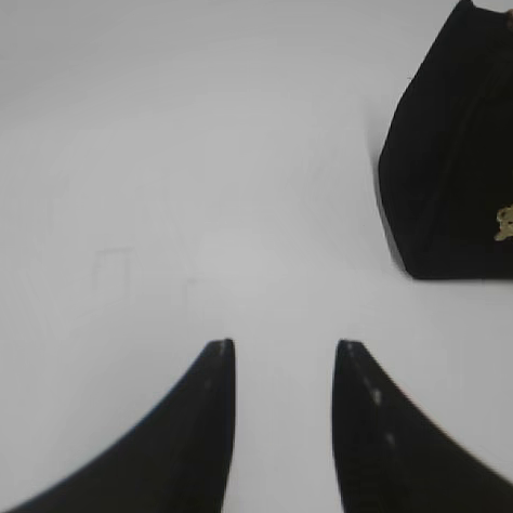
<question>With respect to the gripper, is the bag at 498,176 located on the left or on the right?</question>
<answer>right</answer>
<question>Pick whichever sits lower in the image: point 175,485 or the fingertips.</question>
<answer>point 175,485</answer>
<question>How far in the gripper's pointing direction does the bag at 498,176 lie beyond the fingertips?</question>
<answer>267 millimeters</answer>
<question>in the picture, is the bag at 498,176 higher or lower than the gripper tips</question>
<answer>higher</answer>
